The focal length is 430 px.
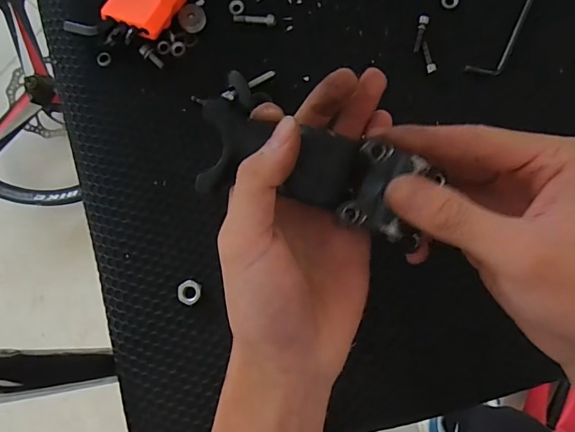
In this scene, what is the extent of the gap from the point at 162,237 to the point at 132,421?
0.138 metres

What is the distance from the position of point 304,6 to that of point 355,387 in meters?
0.287

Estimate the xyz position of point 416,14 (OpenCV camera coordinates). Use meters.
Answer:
(0.095, -0.149, 0.328)

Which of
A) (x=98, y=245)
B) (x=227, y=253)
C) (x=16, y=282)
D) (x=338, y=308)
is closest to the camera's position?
(x=227, y=253)

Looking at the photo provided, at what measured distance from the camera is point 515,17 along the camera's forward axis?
1.050 feet

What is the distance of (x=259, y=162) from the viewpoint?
0.607 feet

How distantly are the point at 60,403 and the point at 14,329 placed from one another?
17.9 centimetres

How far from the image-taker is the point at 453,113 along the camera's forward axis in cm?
31.6

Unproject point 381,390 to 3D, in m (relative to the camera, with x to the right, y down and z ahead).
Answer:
(0.064, 0.120, 0.290)

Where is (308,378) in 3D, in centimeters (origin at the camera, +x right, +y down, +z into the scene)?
(1.0, 7.8, 20.2)

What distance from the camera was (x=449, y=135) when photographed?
0.194 metres

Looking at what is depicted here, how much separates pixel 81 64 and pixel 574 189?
348mm

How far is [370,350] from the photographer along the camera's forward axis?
11.51 inches

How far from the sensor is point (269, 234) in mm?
191

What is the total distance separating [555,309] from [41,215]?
81.1 cm

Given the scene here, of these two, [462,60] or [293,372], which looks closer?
[293,372]

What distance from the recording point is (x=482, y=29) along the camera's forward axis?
1.053ft

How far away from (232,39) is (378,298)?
0.742 feet

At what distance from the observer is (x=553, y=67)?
313 millimetres

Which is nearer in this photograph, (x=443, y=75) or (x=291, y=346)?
(x=291, y=346)

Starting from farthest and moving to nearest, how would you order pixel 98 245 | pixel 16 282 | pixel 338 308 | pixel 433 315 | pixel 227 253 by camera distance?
pixel 16 282
pixel 98 245
pixel 433 315
pixel 338 308
pixel 227 253

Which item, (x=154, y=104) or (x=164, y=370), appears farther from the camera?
(x=154, y=104)

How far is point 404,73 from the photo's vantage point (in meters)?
0.324
